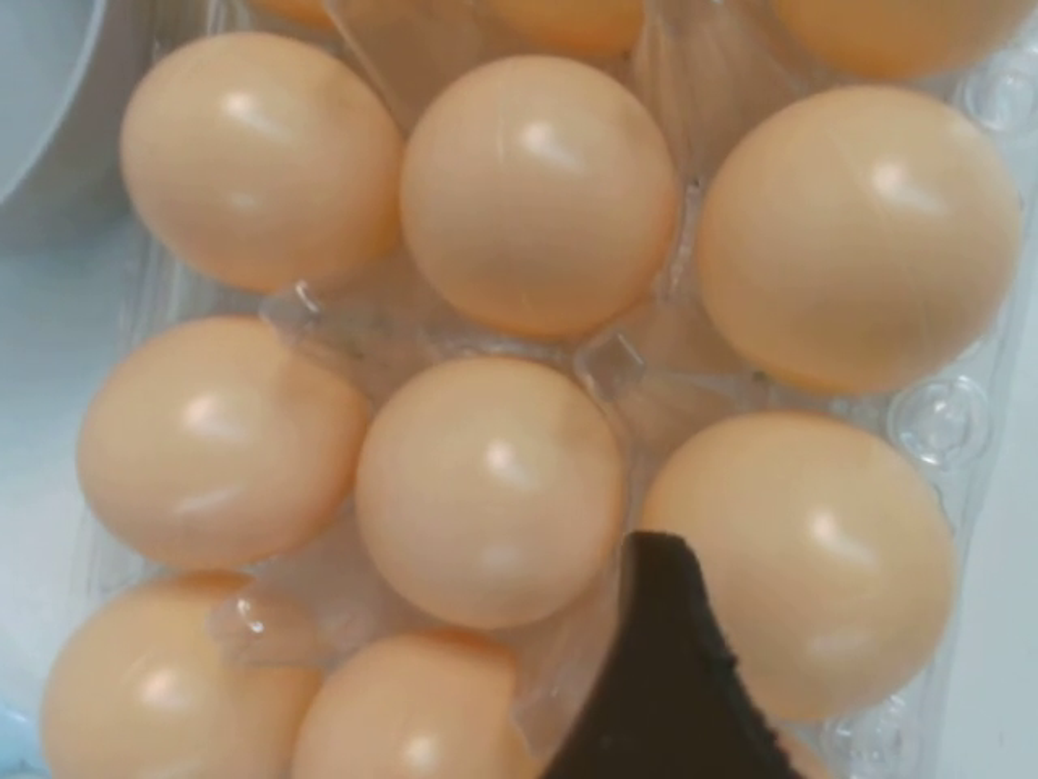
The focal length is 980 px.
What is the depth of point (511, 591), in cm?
15.1
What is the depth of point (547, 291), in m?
0.15
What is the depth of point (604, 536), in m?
0.16
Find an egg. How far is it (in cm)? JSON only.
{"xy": [218, 455], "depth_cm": 16.0}
